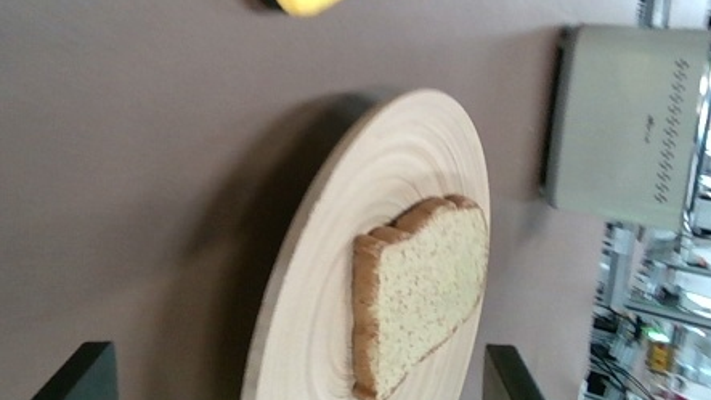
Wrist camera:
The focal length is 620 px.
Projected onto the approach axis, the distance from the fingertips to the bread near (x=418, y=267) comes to 22.0 centimetres.
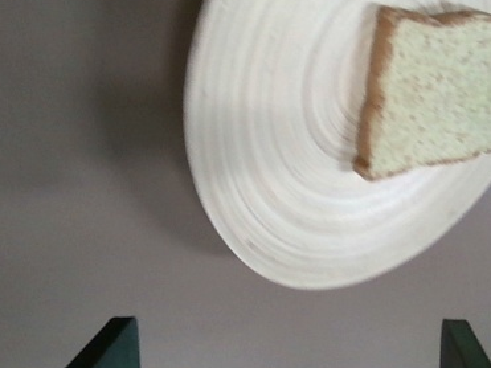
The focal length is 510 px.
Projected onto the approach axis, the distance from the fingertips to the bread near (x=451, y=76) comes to 20.7 centimetres.
